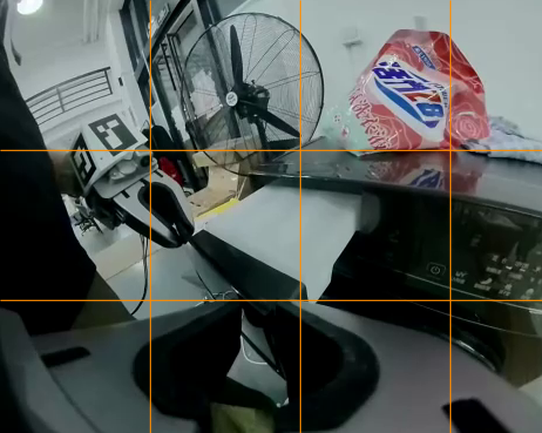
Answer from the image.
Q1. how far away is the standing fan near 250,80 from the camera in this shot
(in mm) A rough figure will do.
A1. 710

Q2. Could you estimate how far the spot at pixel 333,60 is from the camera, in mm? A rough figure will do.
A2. 651

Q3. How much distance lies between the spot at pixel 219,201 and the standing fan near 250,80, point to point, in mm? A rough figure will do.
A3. 799

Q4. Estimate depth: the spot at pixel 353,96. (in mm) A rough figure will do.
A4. 235

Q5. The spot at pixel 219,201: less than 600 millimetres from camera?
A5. No.

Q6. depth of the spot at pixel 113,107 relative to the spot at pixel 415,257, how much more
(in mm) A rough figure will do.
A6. 2366

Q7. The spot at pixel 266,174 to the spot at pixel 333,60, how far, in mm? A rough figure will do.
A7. 826

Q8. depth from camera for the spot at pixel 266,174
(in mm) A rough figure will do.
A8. 278

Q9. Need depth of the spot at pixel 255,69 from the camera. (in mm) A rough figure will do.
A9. 669

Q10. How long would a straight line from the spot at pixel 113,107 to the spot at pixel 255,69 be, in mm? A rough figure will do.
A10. 4033

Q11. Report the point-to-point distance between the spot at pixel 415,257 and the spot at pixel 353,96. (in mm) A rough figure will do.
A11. 246

